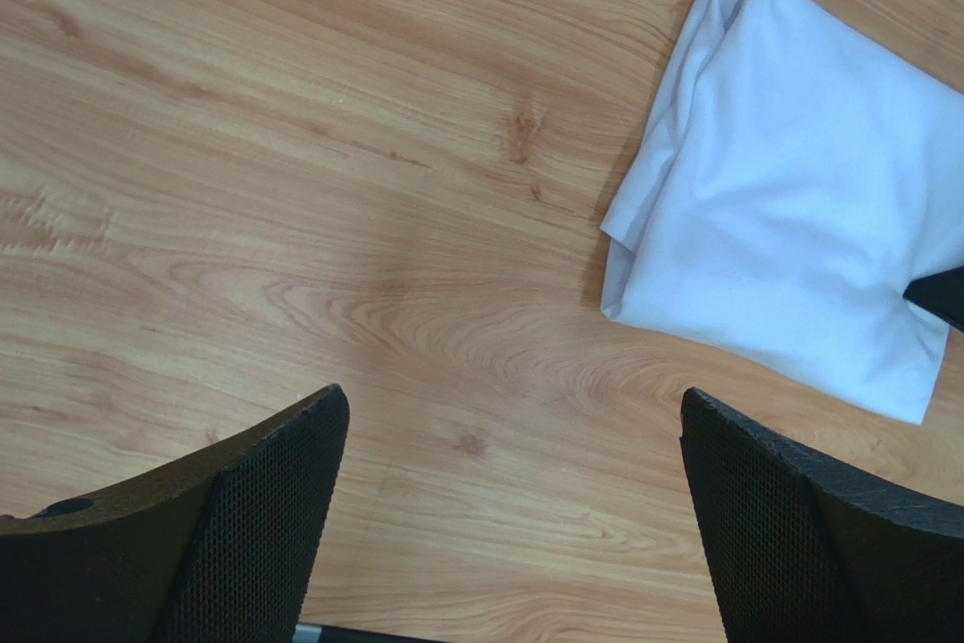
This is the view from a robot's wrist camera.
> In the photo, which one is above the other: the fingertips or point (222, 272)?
Point (222, 272) appears above the fingertips in the photo.
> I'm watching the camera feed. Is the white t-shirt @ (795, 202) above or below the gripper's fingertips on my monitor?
The white t-shirt @ (795, 202) appears above the gripper's fingertips in the picture.
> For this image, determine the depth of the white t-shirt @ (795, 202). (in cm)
Along the camera's viewing axis, the white t-shirt is 31.4 centimetres out.
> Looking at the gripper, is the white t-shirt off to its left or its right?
The side of the gripper that the white t-shirt is on is the right.
